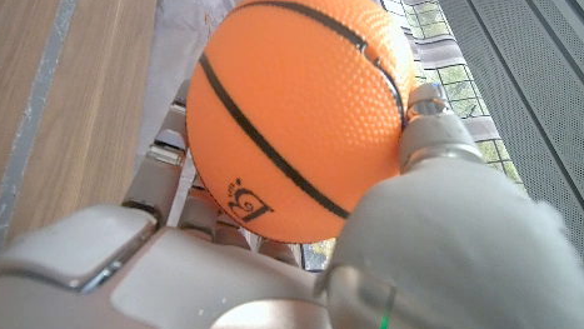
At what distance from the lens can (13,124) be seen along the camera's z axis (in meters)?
0.196

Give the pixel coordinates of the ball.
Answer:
(294,109)

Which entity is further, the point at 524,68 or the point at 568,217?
the point at 524,68

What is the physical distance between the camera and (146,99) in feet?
1.824

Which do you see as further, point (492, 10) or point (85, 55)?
point (492, 10)

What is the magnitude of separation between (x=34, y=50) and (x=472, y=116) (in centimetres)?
87.6

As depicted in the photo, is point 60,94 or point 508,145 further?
point 508,145

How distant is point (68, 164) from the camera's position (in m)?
0.271

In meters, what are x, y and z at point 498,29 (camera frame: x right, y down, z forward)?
(0.982, -0.594, 1.463)

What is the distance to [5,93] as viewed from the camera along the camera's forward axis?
7.51 inches

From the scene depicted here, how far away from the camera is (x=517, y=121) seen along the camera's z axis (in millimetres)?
1368

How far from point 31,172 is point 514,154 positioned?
5.346ft

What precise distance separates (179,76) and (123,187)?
27.6 cm

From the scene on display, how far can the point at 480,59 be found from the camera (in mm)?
1510

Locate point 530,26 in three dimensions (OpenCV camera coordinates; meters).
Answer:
(1.041, -0.553, 1.352)

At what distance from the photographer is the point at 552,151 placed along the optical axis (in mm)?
1289

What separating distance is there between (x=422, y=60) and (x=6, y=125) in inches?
36.46

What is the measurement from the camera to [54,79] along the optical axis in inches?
9.90
